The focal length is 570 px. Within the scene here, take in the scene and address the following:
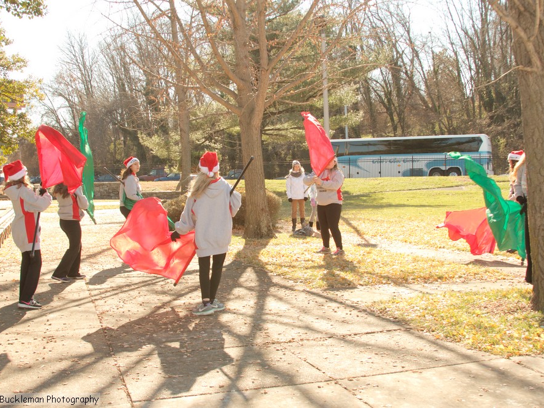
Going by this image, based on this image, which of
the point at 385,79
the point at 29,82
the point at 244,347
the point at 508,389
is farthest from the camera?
the point at 385,79

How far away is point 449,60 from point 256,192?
4214cm

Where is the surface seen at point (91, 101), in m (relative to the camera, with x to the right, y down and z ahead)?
(-17.42, -9.92, 55.24)

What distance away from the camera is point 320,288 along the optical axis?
23.5ft

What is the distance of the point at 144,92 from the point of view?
938 inches

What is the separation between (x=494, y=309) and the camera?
568 centimetres

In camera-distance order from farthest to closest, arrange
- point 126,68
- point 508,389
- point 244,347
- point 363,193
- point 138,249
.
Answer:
point 363,193, point 126,68, point 138,249, point 244,347, point 508,389

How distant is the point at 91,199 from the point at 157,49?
3860 mm

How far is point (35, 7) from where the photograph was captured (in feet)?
38.5

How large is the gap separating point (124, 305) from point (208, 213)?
1.54 m

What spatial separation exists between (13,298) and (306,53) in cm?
1562

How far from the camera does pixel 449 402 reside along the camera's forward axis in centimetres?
365

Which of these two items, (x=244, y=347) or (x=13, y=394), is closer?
(x=13, y=394)

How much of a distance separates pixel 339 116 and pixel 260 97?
57.2 ft

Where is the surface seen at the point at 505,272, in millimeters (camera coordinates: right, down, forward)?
(3225, 948, 7953)

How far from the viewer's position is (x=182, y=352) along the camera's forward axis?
483 centimetres

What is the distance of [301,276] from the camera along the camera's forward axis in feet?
25.8

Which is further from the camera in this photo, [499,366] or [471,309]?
[471,309]

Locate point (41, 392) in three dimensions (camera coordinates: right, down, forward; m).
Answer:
(-1.57, 1.29, 3.90)

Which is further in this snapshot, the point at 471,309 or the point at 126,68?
the point at 126,68

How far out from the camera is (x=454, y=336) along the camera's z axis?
16.4ft

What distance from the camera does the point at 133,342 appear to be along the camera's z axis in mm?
5126

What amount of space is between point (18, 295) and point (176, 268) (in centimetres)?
202
